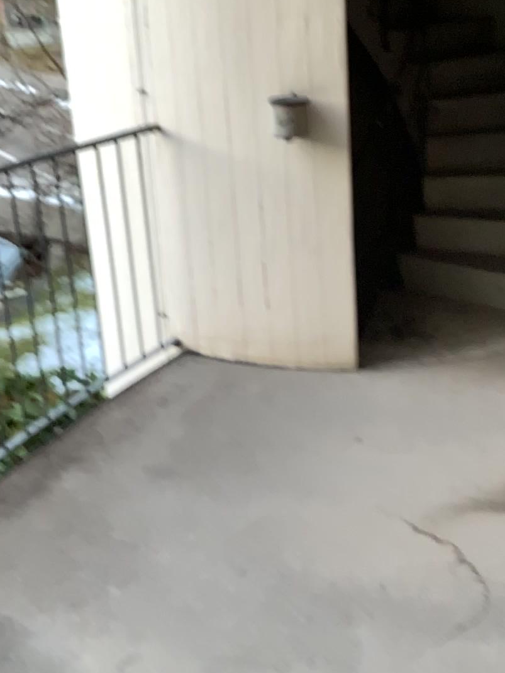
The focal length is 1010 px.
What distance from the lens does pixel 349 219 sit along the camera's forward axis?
161 inches

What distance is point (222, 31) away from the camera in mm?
3929

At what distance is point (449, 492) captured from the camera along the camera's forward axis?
10.5 ft

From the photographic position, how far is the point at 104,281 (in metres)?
4.36

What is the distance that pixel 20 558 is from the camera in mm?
2998

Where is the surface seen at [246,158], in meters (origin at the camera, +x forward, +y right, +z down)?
(4.08, -0.02, -0.72)

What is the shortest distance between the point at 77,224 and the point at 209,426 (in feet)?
3.01

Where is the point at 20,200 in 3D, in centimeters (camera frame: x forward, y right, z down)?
(365, -83, -49)

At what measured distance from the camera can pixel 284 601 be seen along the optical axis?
2.71 metres

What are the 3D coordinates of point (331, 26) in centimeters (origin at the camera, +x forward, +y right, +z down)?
(379, 30, -118)

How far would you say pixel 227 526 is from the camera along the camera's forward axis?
3095 mm

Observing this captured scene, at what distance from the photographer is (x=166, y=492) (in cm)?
331

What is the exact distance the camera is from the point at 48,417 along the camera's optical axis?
383cm

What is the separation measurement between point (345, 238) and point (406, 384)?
0.64 meters
